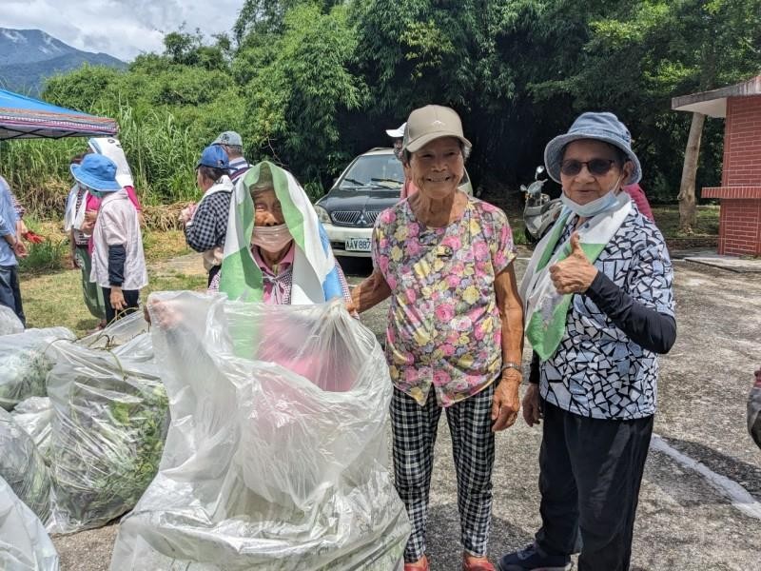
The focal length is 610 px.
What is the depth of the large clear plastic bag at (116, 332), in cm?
327.0
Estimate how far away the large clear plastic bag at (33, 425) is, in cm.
286.9
